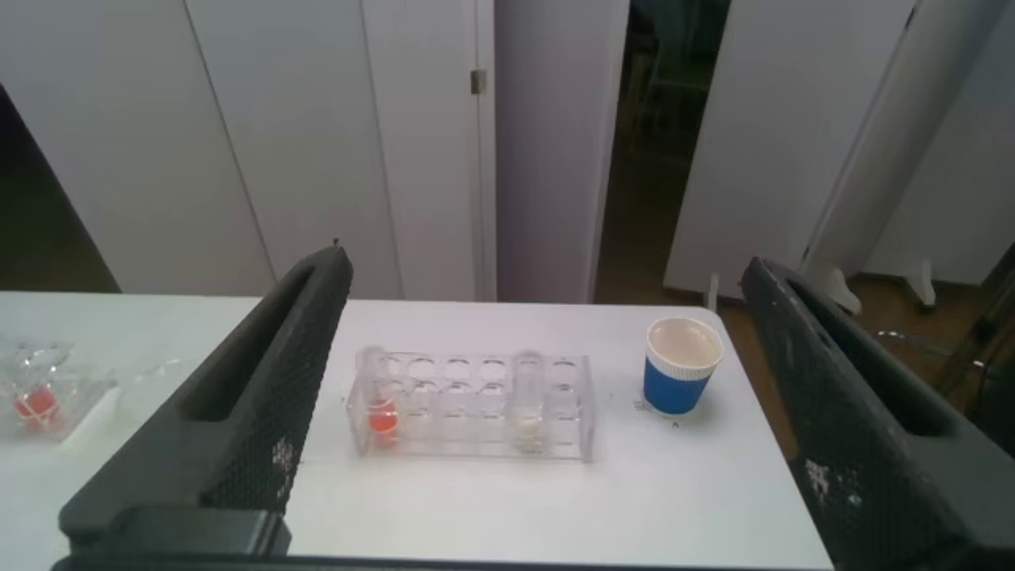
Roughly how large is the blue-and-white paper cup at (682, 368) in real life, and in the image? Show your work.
True span ≈ 10.0 cm
Opposite edges: (679, 412), (686, 319)
Apparent span = √((686 - 679)² + (412 - 319)²) = 93 px
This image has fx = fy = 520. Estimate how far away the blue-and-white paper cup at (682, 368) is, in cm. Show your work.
Depth = focal length × true span / apparent span = 520 × 10.0 / 93 = 55.9 cm
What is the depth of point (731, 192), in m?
1.531
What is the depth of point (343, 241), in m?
1.511
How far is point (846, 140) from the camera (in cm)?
135.9
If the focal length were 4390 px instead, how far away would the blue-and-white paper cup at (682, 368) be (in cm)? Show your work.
Depth = focal length × true span / apparent span = 4390 × 10.0 / 93 = 472.0 cm
